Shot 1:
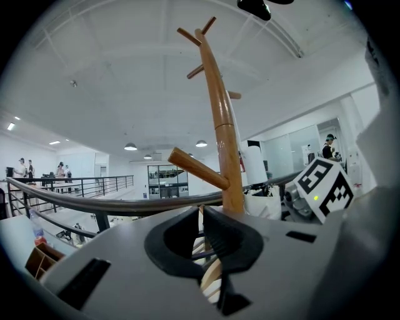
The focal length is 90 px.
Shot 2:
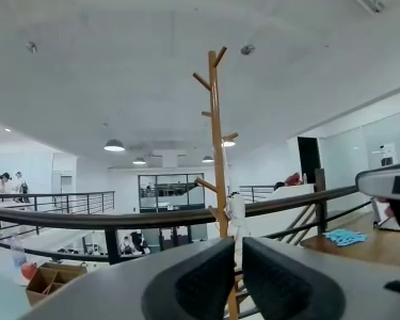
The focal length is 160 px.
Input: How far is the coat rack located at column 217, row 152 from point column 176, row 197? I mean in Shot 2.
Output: 6.82 metres
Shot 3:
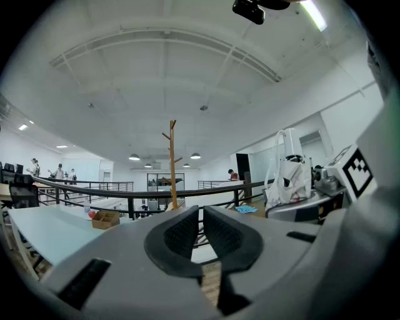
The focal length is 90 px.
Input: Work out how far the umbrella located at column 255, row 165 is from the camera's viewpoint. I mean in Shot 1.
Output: 0.13 metres
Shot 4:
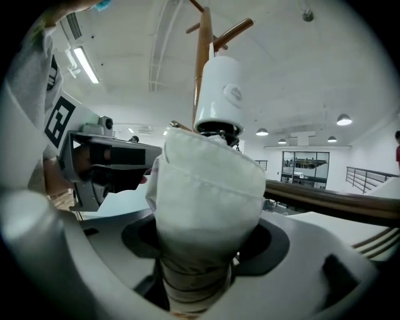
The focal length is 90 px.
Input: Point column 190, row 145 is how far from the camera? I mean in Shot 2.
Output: 6.89 metres
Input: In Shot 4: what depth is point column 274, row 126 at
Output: 4.26 metres
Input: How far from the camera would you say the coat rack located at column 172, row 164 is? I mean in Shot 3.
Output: 0.82 metres
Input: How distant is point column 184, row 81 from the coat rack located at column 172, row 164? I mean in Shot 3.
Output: 2.61 metres
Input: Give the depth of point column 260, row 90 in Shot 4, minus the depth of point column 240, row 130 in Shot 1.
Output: -1.33 metres
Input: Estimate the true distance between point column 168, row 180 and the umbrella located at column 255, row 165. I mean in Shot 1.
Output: 6.98 metres
